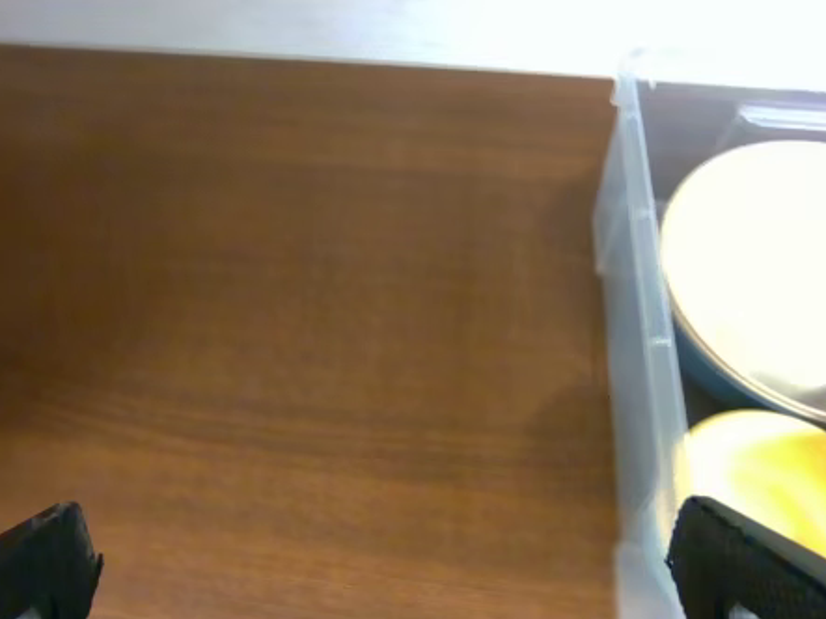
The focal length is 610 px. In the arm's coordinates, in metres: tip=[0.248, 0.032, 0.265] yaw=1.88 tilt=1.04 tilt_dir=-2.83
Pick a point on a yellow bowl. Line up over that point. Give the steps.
Yellow bowl: at (774, 467)
Where the gripper would land: below the image
Gap right in the image ≈ 0.211 m
Gap up in the image ≈ 0.091 m
Image right, in the arm's axes = (cos(yaw), sin(yaw)) = (cos(1.88), sin(1.88)) = (-0.304, 0.953)
Image up, in the arm's axes = (-sin(yaw), cos(yaw)) = (-0.953, -0.304)
Move = gap right × image right + gap up × image up = 0.211 × (-0.304, 0.953) + 0.091 × (-0.953, -0.304) = (-0.151, 0.173) m
Target = tip + move = (0.248, 0.032) + (-0.151, 0.173) = (0.097, 0.205) m
Length of the move = √((-0.151)² + 0.173²) = 0.230 m
Lined up before the move (within 0.02 m)? 0.230 ≥ 0.02, so no
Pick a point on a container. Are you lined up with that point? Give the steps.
Container: at (705, 103)
Where the gripper would land: below the image
Gap right in the image ≈ 0.209 m
Gap up in the image ≈ 0.320 m
Image right, in the arm's axes = (cos(yaw), sin(yaw)) = (cos(1.88), sin(1.88)) = (-0.304, 0.953)
Image up, in the arm's axes = (-sin(yaw), cos(yaw)) = (-0.953, -0.304)
Move = gap right × image right + gap up × image up = 0.209 × (-0.304, 0.953) + 0.320 × (-0.953, -0.304) = (-0.368, 0.102) m
Target = tip + move = (0.248, 0.032) + (-0.368, 0.102) = (-0.120, 0.134) m
Length of the move = √((-0.368)² + 0.102²) = 0.382 m
Lined up (within 0.02 m)? 0.382 ≥ 0.02, so no
